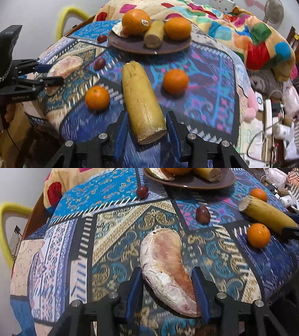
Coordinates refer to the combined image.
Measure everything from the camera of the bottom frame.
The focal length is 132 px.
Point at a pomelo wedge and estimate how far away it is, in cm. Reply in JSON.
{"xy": [167, 270], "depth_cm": 10.5}
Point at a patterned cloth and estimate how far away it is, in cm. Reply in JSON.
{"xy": [103, 232], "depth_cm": 16.2}
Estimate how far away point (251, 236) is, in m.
0.14
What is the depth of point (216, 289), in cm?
8.1
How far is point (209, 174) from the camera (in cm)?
21.4
